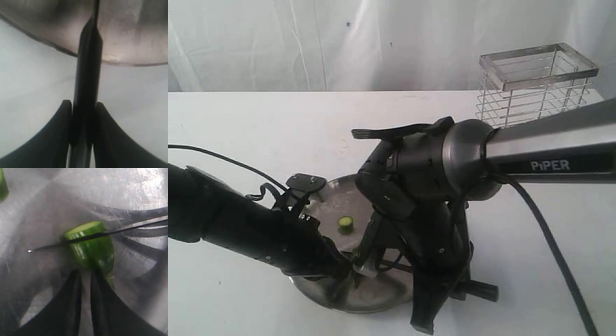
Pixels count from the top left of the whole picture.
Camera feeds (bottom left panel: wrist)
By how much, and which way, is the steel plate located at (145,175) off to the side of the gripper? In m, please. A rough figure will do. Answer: Right by 0.05 meters
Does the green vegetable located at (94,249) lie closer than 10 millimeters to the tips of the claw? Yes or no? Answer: No
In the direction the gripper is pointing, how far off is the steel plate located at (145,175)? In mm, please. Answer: Around 77 millimeters
